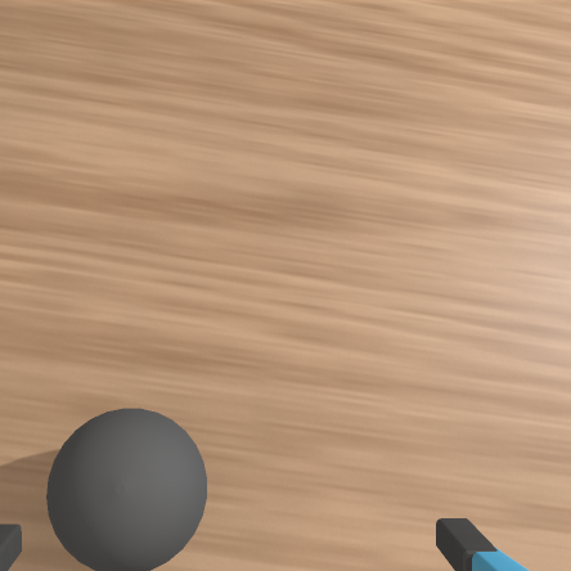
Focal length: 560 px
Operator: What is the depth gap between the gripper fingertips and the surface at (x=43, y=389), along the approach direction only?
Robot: 5.1 cm
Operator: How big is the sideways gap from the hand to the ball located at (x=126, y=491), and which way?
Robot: left by 2.4 cm
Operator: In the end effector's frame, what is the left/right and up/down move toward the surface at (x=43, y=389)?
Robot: left by 6.0 cm; up by 2.3 cm
